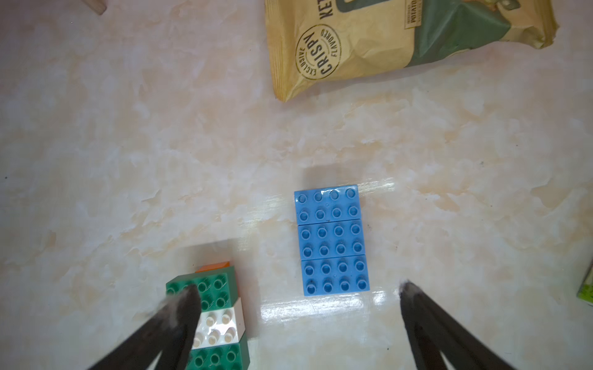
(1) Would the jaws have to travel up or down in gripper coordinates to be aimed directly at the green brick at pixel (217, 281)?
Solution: Down.
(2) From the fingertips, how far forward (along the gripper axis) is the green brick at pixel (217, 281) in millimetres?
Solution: About 79 millimetres.
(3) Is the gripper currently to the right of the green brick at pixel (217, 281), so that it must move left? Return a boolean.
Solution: True
